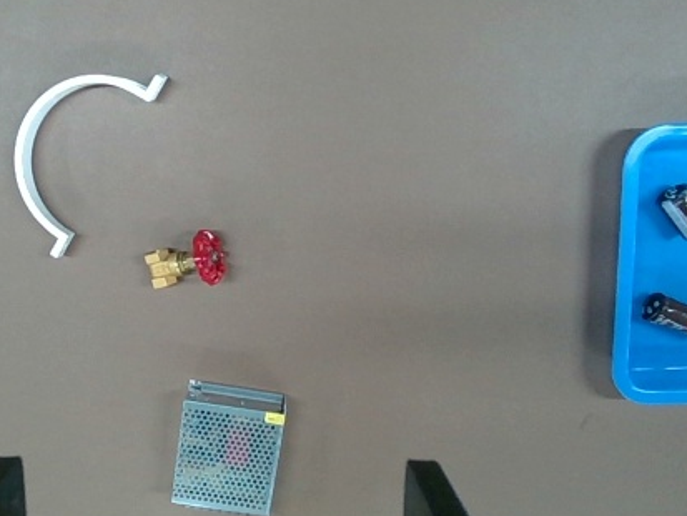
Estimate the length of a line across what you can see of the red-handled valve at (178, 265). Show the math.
Physical span ≈ 7.3 cm
Edge pixels: (152, 274), (225, 251)
Span in the image = √((225 - 152)² + (274 - 251)²) = 77 px
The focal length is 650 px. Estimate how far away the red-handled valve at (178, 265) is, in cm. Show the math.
Distance = focal length × physical span / span in the image = 650 × 7.3 / 77 = 61.6 cm
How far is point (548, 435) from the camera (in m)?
0.65
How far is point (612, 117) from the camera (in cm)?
60.0
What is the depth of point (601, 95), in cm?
59.8
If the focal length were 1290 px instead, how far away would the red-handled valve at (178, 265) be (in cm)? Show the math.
Distance = focal length × physical span / span in the image = 1290 × 7.3 / 77 = 122.3 cm
